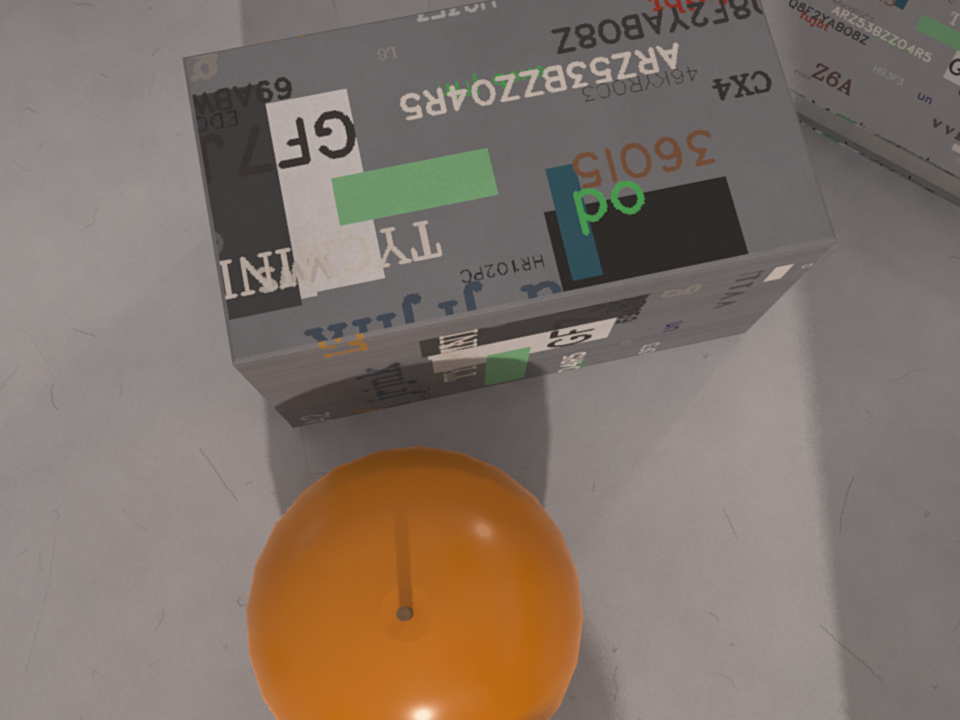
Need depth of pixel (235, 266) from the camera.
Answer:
Around 196 millimeters.
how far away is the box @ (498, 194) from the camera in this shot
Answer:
That's 200 millimeters.
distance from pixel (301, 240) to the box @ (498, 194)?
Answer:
Around 39 millimeters, point to point.
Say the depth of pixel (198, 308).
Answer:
Approximately 267 millimeters.
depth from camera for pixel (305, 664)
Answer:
That's 188 millimeters.
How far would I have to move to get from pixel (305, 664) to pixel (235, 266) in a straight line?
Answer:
Estimated: 76 millimeters.
